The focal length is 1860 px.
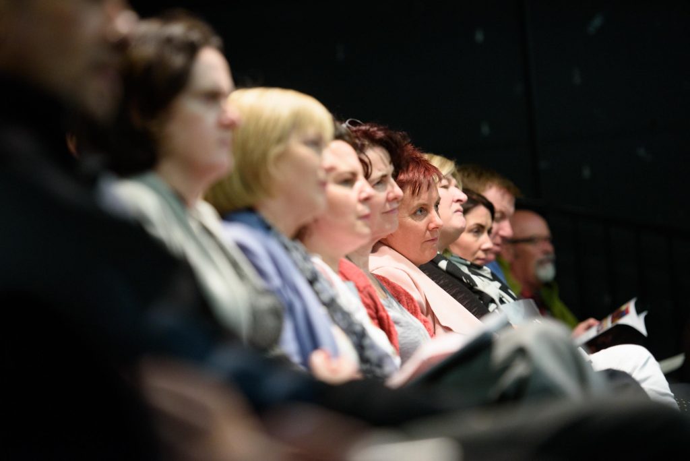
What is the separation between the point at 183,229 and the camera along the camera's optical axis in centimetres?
275

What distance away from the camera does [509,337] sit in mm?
2696

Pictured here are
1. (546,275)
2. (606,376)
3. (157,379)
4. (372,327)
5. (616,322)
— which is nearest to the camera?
(157,379)

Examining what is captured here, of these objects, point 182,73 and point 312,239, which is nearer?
point 182,73

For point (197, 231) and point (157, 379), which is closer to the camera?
point (157, 379)

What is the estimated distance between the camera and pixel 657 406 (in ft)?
7.40

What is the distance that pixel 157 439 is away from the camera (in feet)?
6.11

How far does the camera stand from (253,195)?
3.41m

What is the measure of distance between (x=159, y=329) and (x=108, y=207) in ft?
0.66

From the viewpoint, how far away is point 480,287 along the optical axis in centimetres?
582

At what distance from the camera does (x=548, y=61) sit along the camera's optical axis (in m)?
9.41

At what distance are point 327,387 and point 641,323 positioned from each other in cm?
329

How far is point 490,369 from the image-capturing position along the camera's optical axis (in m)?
2.62

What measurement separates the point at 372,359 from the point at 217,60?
28.6 inches

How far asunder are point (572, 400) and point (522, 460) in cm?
21

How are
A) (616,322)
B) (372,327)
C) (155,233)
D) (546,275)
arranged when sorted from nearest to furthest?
1. (155,233)
2. (372,327)
3. (616,322)
4. (546,275)

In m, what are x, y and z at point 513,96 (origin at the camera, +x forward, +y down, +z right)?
(9.38, -0.68, 0.85)

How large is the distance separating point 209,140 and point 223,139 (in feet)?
0.16

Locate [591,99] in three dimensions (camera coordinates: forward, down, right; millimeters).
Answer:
(9467, -666, 1255)

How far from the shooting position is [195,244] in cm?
274

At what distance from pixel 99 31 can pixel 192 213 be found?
0.59m

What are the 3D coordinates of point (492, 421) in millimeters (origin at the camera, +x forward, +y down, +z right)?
(2270, 233, 179)

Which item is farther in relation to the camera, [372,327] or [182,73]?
[372,327]
